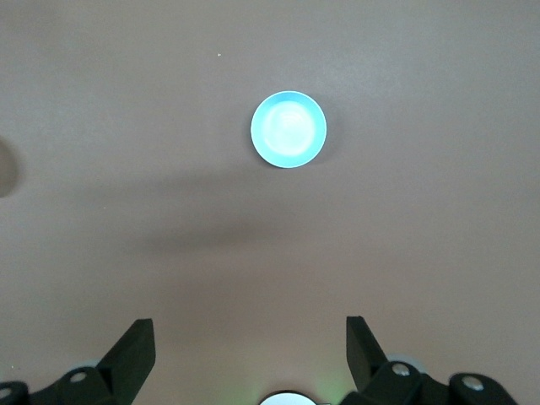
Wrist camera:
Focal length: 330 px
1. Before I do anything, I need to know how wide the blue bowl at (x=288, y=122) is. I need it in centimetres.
12.3 cm
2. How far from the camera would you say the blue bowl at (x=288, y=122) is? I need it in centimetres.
55.4 cm
